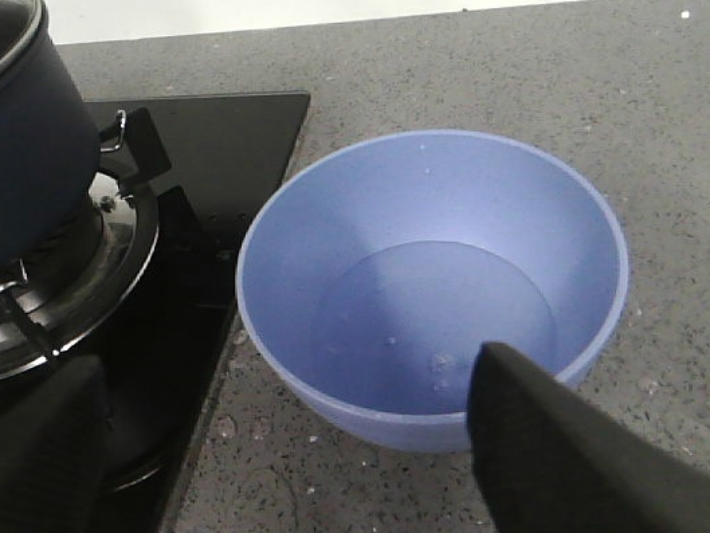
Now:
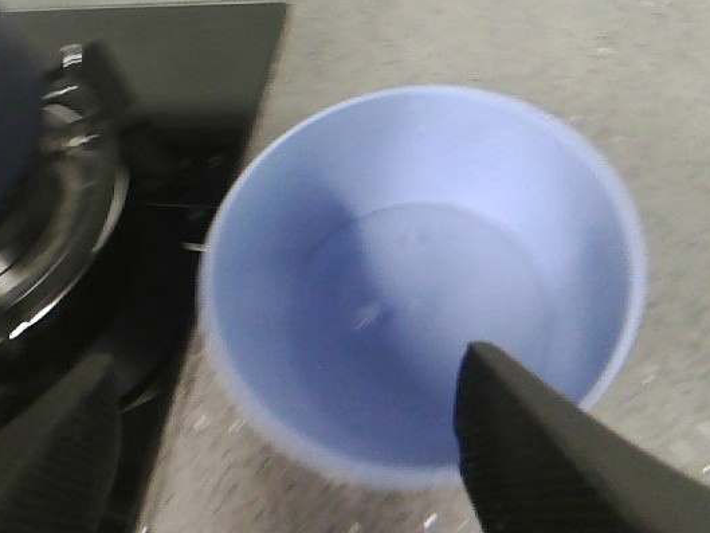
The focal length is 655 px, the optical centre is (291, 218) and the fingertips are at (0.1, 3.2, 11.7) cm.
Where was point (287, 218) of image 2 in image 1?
[309, 247]
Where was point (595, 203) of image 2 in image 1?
[588, 222]
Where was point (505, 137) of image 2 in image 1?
[505, 172]
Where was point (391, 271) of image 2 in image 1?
[406, 298]
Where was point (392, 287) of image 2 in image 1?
[407, 312]
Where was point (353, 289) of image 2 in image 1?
[371, 314]
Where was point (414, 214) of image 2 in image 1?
[425, 250]
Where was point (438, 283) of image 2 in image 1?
[450, 307]
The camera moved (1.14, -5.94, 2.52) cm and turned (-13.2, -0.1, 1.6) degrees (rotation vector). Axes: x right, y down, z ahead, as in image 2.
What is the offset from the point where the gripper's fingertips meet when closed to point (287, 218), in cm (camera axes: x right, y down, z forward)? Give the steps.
In image 1: (309, 247)
Lens distortion: small
Corrected for the turn = (309, 247) rotated by (13.2, 0.1, -1.6) degrees = (309, 94)
Parallax in y = 94 - 218 = -124 px
Pixels from centre = 94 - 218 = -124 px
Depth = (focal length * move down - pixels from centre * move ahead) / parallax = (655 * (-5.94) - (-124) * 2.52) / (-124) = (-3890.7 - (-312.48)) / (-124) = -3578.22 / (-124) = 28.9 cm
Right of the camera = (x - centre x) * depth / focal length = (287 - 291) * 28.9 / 655 = -0.2 cm
Down from the camera = (y - centre y) * depth / focal length = (218 - 218) * 28.9 / 655 = 0.0 cm
Offset = (right, down, depth) - fingertips = (-0.2, 0.0, 28.9) - (0.1, 3.2, 11.7) = (-0.3, -3.2, 17.2) cm
Between the fingers? no
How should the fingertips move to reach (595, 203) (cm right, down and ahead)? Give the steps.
In image 1: (588, 222)
Lens distortion: small
Corrected for the turn = (588, 222) rotated by (13.2, 0.1, -1.6) degrees = (595, 60)
Parallax in y = 60 - 203 = -143 px
Pixels from centre = 60 - 218 = -158 px
Depth = (focal length * move down - pixels from centre * move ahead) / parallax = (655 * (-5.94) - (-158) * 2.52) / (-143) = (-3890.7 - (-398.16)) / (-143) = -3492.54 / (-143) = 24.4 cm
Right of the camera = (x - centre x) * depth / focal length = (595 - 291) * 24.4 / 655 = 11.3 cm
Down from the camera = (y - centre y) * depth / focal length = (203 - 218) * 24.4 / 655 = -0.6 cm
Offset = (right, down, depth) - fingertips = (11.3, -0.6, 24.4) - (0.1, 3.2, 11.7) = (11.2, -3.8, 12.7) cm
Between the fingers? no
